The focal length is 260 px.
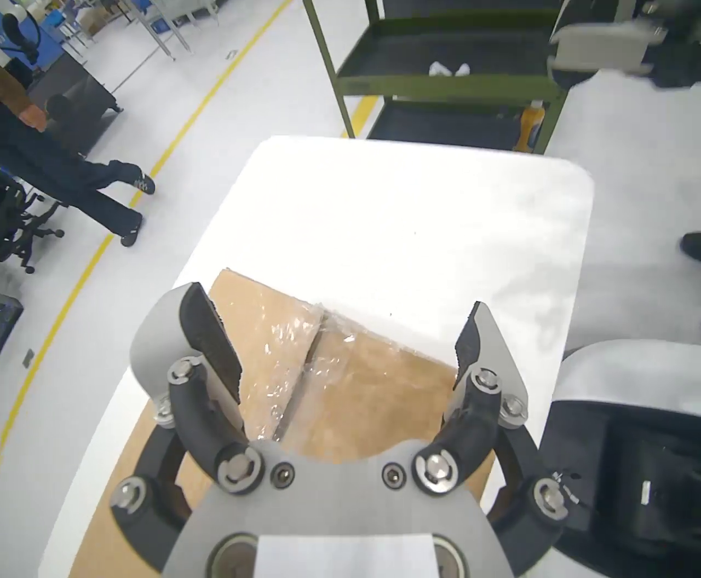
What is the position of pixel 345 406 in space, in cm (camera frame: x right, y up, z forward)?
(0.3, -7.1, 16.2)

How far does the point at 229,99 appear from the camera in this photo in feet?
6.36

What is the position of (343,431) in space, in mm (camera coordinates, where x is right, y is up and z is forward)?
(1, -85, 157)

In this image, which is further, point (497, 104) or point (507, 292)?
point (497, 104)

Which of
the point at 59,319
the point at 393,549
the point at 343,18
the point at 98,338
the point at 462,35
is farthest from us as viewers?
the point at 343,18

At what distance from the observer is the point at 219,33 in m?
2.54

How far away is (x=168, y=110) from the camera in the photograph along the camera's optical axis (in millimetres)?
2201

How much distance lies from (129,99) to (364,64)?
127.67 inches

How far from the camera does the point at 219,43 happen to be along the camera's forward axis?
2428 millimetres

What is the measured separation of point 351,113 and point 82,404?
7.072ft

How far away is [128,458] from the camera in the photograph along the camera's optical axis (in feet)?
0.65

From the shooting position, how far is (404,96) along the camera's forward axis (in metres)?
0.77

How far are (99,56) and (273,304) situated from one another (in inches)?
260.21

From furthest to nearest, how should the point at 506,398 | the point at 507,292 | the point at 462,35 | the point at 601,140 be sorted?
1. the point at 601,140
2. the point at 462,35
3. the point at 507,292
4. the point at 506,398

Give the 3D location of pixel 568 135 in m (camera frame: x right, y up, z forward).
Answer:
(0.929, 0.639, 0.997)

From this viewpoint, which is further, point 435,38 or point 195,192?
point 195,192

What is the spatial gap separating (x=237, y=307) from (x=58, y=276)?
2.54 metres

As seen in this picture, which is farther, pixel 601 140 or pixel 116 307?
pixel 116 307

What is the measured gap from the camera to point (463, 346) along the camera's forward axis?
11.0cm

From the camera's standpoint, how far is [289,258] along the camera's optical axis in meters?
0.43

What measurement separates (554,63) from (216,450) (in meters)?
0.25

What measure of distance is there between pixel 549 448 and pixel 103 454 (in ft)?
2.76

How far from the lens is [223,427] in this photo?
6.9 cm
